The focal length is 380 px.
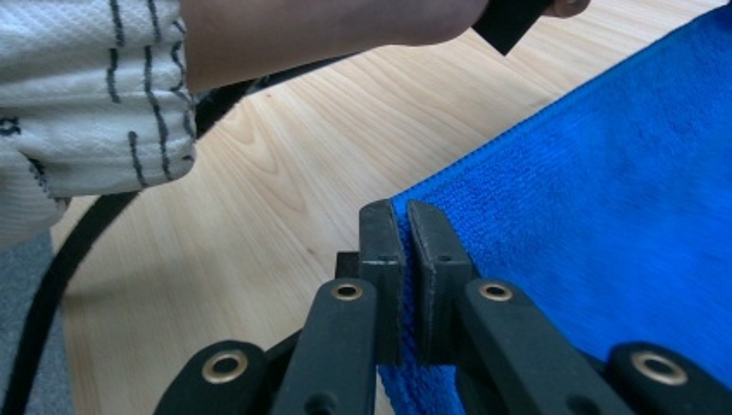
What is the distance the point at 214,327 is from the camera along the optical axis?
0.174 meters

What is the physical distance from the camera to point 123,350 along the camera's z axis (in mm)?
169

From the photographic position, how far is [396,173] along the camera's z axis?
23.5 centimetres

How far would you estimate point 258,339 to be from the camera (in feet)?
0.553

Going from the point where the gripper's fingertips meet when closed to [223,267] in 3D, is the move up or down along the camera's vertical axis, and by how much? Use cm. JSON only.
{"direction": "down", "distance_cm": 2.3}

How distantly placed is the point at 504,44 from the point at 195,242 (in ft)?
0.635

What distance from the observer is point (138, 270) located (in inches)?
7.80

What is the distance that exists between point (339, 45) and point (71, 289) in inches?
7.21

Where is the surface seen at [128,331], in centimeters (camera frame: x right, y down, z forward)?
(-11.1, 5.8, 17.6)

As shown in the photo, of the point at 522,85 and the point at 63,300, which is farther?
the point at 522,85

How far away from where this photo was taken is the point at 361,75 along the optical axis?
1.043ft

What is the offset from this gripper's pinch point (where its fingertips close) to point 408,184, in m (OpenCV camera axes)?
(0.018, -0.023, 0.116)

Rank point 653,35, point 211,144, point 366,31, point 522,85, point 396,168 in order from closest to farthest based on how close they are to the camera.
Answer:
point 366,31 < point 396,168 < point 211,144 < point 522,85 < point 653,35

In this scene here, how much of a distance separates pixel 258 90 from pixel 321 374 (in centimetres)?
29.8

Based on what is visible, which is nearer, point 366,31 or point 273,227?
point 366,31

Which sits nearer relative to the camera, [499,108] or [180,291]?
[180,291]

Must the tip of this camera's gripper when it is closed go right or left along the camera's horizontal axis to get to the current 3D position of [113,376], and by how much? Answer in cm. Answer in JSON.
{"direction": "left", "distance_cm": 11.9}

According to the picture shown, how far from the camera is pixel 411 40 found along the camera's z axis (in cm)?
17.1

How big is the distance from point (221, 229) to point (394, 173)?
10.8cm

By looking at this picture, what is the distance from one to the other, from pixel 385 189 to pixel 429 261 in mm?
151

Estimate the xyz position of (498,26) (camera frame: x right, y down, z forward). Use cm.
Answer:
(6.5, -8.8, 18.1)

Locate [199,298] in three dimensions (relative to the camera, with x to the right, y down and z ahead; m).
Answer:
(-0.082, 0.044, 0.185)

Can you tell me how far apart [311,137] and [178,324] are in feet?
0.479

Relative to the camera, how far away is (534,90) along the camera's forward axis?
28.6 centimetres

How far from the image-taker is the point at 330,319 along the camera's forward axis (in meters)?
0.063

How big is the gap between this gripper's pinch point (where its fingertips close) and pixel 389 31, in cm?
9.5

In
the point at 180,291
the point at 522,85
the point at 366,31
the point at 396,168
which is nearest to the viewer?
the point at 366,31
